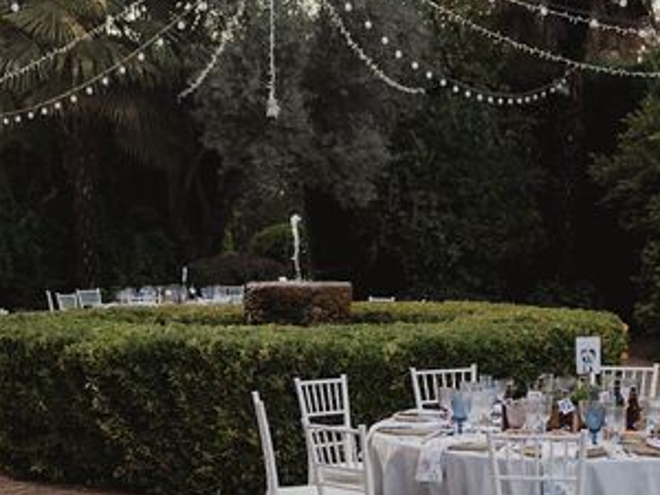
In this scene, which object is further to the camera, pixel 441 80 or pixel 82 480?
pixel 441 80

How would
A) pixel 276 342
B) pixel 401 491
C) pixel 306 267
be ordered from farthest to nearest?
1. pixel 306 267
2. pixel 276 342
3. pixel 401 491

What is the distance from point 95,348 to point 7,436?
1.19 meters

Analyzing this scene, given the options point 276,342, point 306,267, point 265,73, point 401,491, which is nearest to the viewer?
point 401,491

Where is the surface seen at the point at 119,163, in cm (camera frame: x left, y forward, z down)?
(270, 1894, -107)

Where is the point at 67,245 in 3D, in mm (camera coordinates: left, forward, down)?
(3336, 18760, -29)

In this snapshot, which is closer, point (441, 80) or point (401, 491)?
point (401, 491)

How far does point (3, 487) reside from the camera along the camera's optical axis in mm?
9435

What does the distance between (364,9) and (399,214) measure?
306cm

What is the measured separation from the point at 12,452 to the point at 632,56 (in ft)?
39.0

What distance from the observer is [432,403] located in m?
8.08

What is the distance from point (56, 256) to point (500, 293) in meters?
5.68

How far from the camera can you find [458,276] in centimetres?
1888

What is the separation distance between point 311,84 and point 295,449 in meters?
8.60

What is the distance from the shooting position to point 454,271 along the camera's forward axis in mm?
18927

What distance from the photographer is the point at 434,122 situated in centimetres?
1862

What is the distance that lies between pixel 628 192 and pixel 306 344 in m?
9.80

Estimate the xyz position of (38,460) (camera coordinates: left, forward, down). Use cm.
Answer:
(188, 961, 138)

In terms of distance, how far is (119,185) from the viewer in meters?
19.0

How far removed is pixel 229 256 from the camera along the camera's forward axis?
1798cm

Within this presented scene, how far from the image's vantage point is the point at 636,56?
19286 mm

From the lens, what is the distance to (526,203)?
1895 centimetres
